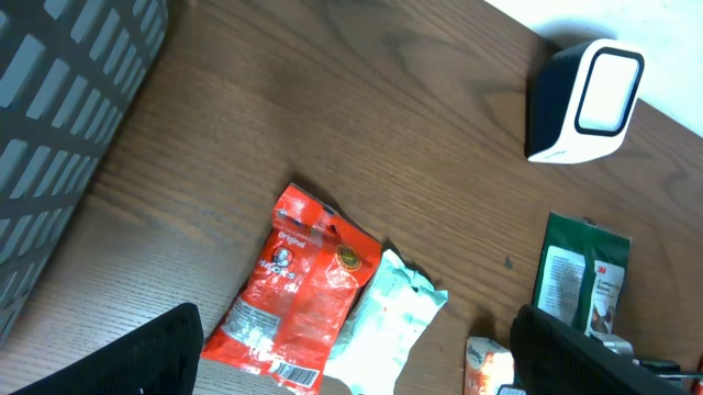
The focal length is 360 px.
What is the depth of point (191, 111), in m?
0.31
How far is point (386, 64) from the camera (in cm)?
36.8
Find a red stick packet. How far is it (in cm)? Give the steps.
Position in the image: (275, 336)
Edge pixels: (252, 272), (344, 318)
Size in the image = √((344 - 252)² + (318 - 272)²) = 103 px
Physical size ≈ 9.0 cm
Depth = focal length · physical size / size in the image = 360 · 9.0 / 103 = 31.5 cm
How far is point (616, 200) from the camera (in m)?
0.47
